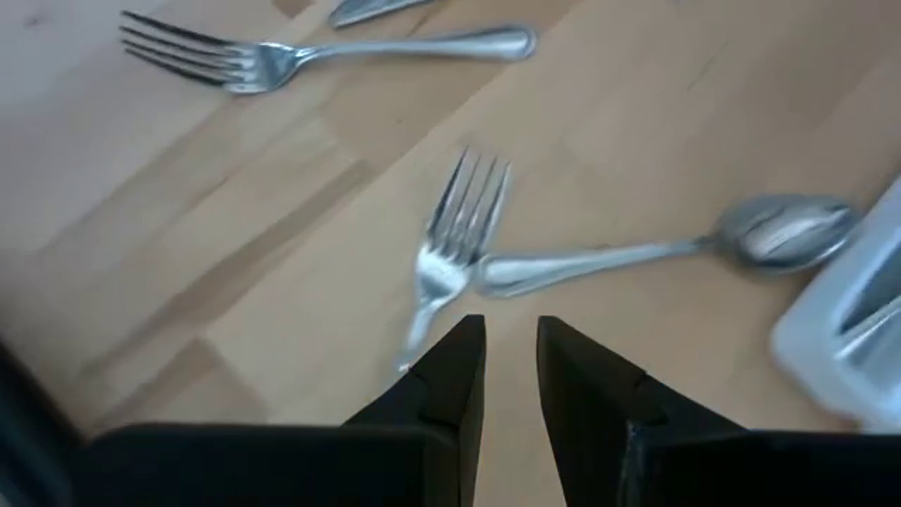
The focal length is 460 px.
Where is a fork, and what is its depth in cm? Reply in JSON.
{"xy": [468, 211], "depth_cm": 22.2}
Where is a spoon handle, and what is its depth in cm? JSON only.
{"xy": [511, 275], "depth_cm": 21.5}
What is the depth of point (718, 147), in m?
0.24
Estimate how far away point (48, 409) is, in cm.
18.7
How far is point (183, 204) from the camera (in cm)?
21.3
